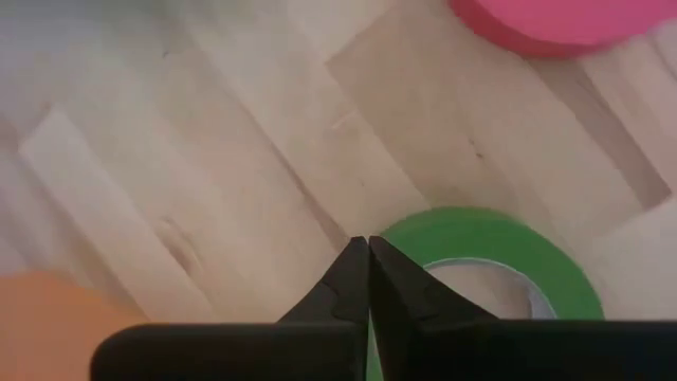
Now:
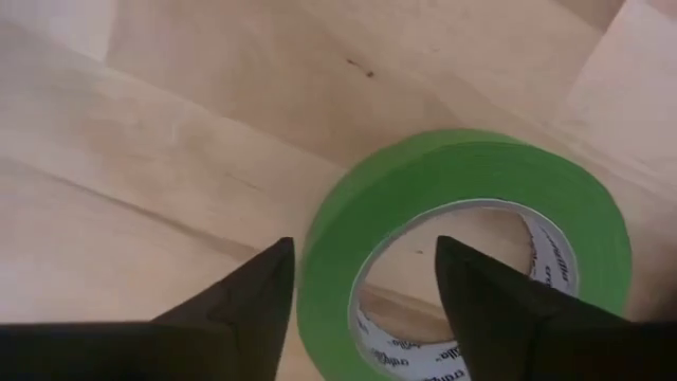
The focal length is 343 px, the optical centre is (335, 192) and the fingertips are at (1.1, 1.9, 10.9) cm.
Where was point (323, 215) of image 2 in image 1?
[399, 227]
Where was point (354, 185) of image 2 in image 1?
[431, 220]
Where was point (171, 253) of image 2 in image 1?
[282, 199]
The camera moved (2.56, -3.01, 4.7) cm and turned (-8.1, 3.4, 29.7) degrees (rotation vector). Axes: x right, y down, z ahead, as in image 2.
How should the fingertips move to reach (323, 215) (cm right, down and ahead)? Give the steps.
Same point in image 1: (399, 227)
Lens distortion: small
Without the rotation = (399, 227) rotated by (8.1, -3.4, -29.7) degrees = (376, 150)
Parallax in y = 150 − 215 = -65 px
Pixels from centre = 150 − 192 = -42 px
Depth = (focal length × move down − pixels from centre × move ahead) / parallax = (343 × (-3.01) − (-42) × 4.7) / (-65) = (-1032.43 − (-197.4)) / (-65) = -835.03 / (-65) = 12.8 cm
Right of the camera = (x − centre x) × depth / focal length = (323 − 335) × 12.8 / 343 = -0.4 cm
Down from the camera = (y − centre y) × depth / focal length = (215 − 192) × 12.8 / 343 = 0.9 cm
From the fingertips = (right, down, depth) − fingertips = (-0.4, 0.9, 12.8) − (1.1, 1.9, 10.9) = (-1.5, -1.0, 1.9) cm
Would the fingertips close on that exact spot? no
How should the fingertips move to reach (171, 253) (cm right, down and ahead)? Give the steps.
Same point in image 1: (282, 199)
Lens distortion: small
Without the rotation = (282, 199) rotated by (8.1, -3.4, -29.7) degrees = (260, 183)
Parallax in x = 260 − 171 = 89 px
Pixels from centre = 260 − 335 = -75 px
Depth = (focal length × move right − pixels from centre × move ahead) / parallax = (343 × 2.56 − (-75) × 4.7) / 89 = (878.08 − (-352.5)) / 89 = 1230.58 / 89 = 13.8 cm
Right of the camera = (x − centre x) × depth / focal length = (171 − 335) × 13.8 / 343 = -6.6 cm
Down from the camera = (y − centre y) × depth / focal length = (253 − 192) × 13.8 / 343 = 2.5 cm
From the fingertips = (right, down, depth) − fingertips = (-6.6, 2.5, 13.8) − (1.1, 1.9, 10.9) = (-7.7, 0.6, 2.9) cm
Would the fingertips close on that exact spot? no
